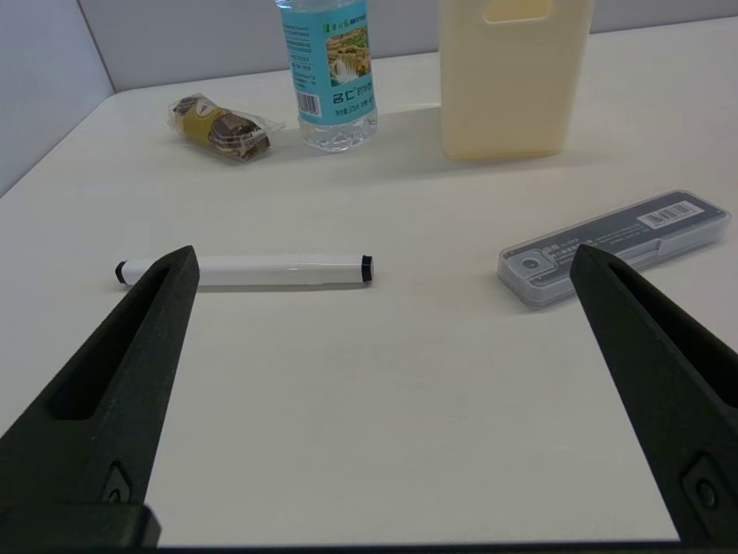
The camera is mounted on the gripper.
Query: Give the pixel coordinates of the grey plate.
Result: I can't tell, because I don't see any grey plate.
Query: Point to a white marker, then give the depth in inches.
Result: (x=244, y=270), 11.0 inches
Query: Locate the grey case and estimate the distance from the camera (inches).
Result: (x=614, y=235), 10.4 inches
